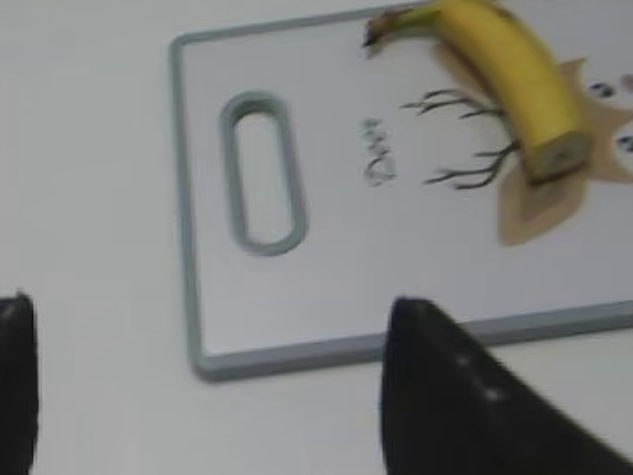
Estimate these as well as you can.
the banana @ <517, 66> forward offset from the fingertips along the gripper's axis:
35.0 cm
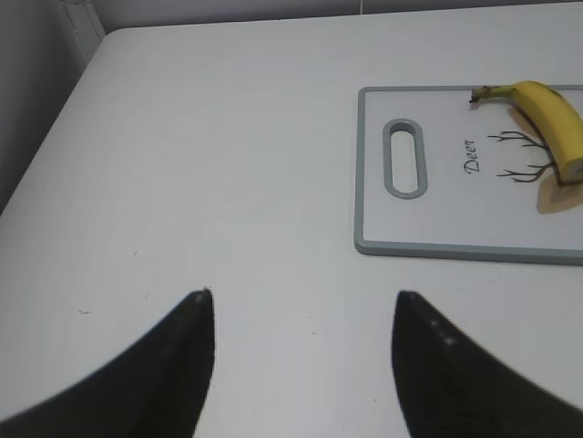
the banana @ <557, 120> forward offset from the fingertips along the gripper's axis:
32.8 cm
